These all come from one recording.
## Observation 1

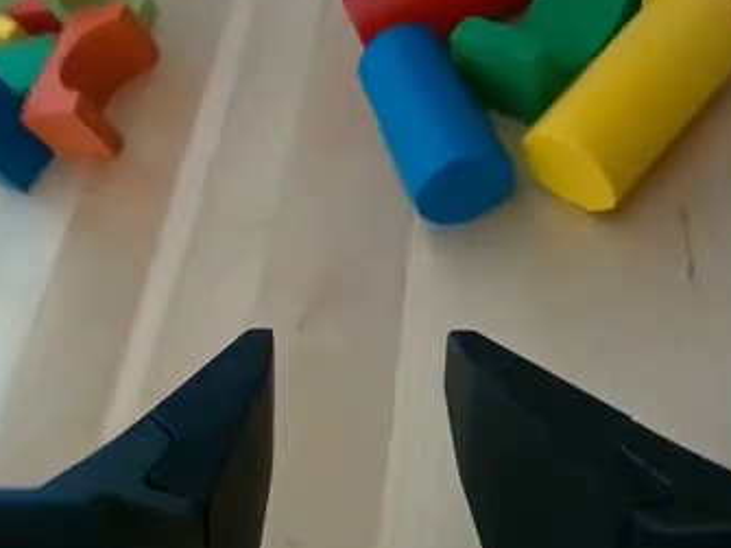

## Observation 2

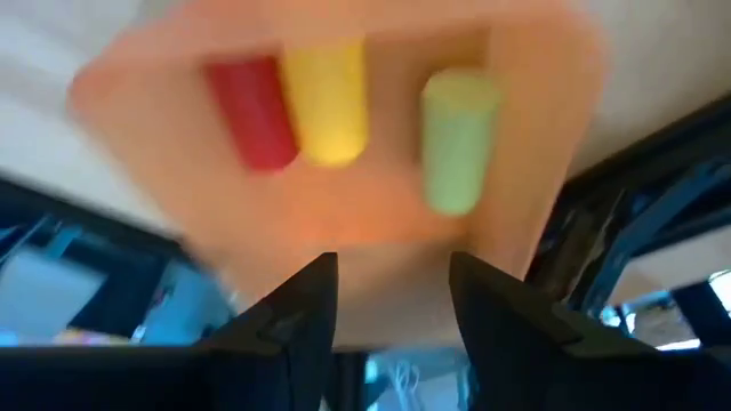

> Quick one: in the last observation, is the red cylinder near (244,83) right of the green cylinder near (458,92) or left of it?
left
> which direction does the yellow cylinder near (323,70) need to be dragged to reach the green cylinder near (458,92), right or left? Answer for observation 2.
right
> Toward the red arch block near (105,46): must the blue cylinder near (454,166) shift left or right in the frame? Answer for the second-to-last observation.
left
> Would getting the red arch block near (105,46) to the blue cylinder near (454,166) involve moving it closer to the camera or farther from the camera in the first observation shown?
closer
